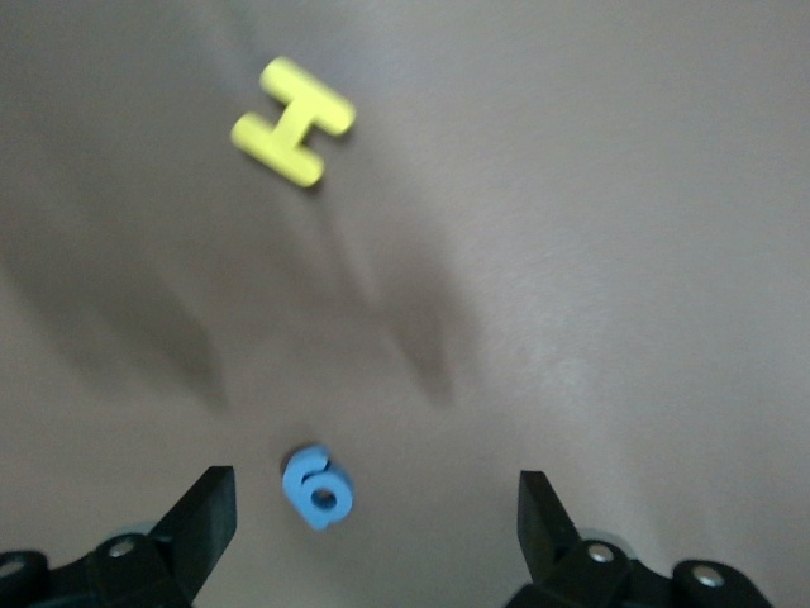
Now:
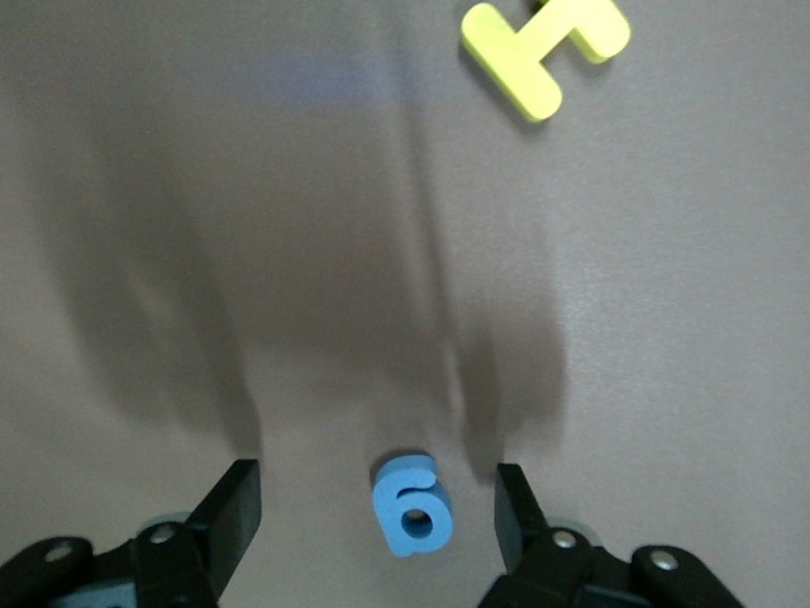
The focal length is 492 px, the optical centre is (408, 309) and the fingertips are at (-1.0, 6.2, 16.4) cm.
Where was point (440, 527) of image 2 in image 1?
[342, 499]
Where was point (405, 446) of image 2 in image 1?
[300, 441]
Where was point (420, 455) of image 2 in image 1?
[313, 446]
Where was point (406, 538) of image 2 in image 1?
[319, 514]
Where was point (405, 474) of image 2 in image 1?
[304, 463]
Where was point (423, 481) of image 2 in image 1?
[318, 465]
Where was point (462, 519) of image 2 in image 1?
[359, 489]
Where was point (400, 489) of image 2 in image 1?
[303, 475]
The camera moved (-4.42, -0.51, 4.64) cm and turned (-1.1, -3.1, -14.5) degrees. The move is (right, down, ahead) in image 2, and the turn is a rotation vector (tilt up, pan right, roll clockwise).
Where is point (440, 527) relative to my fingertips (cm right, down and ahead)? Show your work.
Same point in image 1: (342, 499)
Lens distortion: small
With the camera's turn undone = (342, 499) rotated by (1.1, 3.1, 14.5) degrees = (326, 468)
Disparity in x = 326 - 440 = -114 px
Pixels from centre = 326 - 408 = -82 px
Depth = (focal length · move right - pixels from centre · move ahead) / disparity = (492 · (-4.42) - (-82) · 4.64) / (-114) = (-2174.64 - (-380.48)) / (-114) = -1794.16 / (-114) = 15.7 cm
Right of the camera = (x - centre x) · depth / focal length = (440 - 408) · 15.7 / 492 = 1.0 cm
Down from the camera = (y - centre y) · depth / focal length = (527 - 309) · 15.7 / 492 = 7.0 cm
From the fingertips = (right, down, depth) - fingertips = (1.0, 7.0, 15.7) - (-1.0, 6.2, 16.4) = (2.0, 0.8, -0.7) cm
Between the fingers? maybe
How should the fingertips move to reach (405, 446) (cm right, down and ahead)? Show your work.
Same point in image 1: (300, 441)
Lens distortion: small
With the camera's turn undone = (300, 441) rotated by (1.1, 3.1, 14.5) degrees = (300, 402)
Disparity in x = 300 - 405 = -105 px
Pixels from centre = 300 - 408 = -108 px
Depth = (focal length · move right - pixels from centre · move ahead) / disparity = (492 · (-4.42) - (-108) · 4.64) / (-105) = (-2174.64 - (-501.12)) / (-105) = -1673.52 / (-105) = 15.9 cm
Right of the camera = (x - centre x) · depth / focal length = (405 - 408) · 15.9 / 492 = -0.1 cm
Down from the camera = (y - centre y) · depth / focal length = (446 - 309) · 15.9 / 492 = 4.4 cm
From the fingertips = (right, down, depth) - fingertips = (-0.1, 4.4, 15.9) - (-1.0, 6.2, 16.4) = (0.9, -1.8, -0.5) cm
Between the fingers? no
